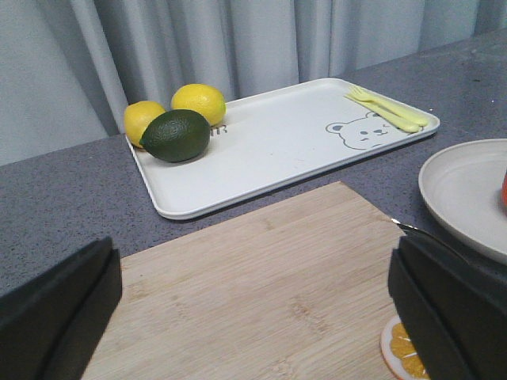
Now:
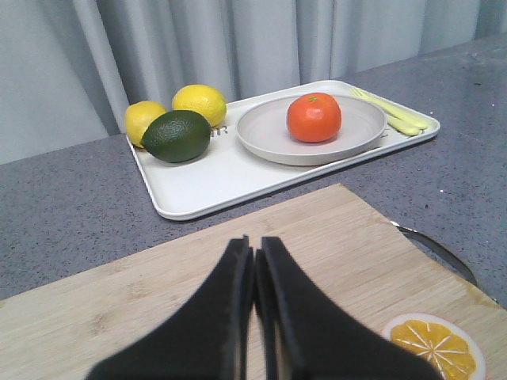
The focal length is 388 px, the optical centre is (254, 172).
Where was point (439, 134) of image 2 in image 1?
[439, 131]
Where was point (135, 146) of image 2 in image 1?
[134, 146]
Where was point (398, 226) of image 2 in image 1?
[398, 224]
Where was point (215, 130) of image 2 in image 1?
[215, 129]
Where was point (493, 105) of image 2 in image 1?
[492, 101]
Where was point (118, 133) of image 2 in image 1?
[117, 133]
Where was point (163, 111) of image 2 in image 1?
[162, 110]
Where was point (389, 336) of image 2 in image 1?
[390, 335]
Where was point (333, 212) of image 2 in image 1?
[334, 210]
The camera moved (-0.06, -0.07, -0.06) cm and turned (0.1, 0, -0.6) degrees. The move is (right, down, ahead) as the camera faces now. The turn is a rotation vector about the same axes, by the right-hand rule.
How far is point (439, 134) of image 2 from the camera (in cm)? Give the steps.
In image 1: (439, 131)
Lens distortion: small
With the camera's turn undone = (439, 131) rotated by (-0.1, 0, 0.6) degrees = (439, 134)
Parallax in x = 439 − 439 = 0 px, too small to triangulate
Depth by eye ≈ 50.7 cm
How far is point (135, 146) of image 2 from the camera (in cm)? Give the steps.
In image 1: (134, 146)
Lens distortion: small
With the camera's turn undone = (134, 146) rotated by (-0.1, 0, 0.6) degrees = (134, 145)
Parallax in x = 134 − 135 = -1 px, too small to triangulate
Depth by eye ≈ 55.2 cm
